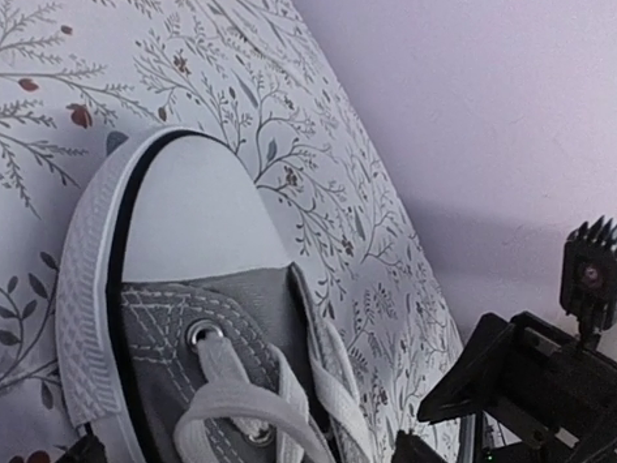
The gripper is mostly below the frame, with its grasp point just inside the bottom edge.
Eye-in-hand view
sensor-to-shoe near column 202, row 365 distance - 0.11 m.
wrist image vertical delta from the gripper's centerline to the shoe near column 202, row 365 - 0.01 m up.
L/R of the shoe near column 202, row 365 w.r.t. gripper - Left.
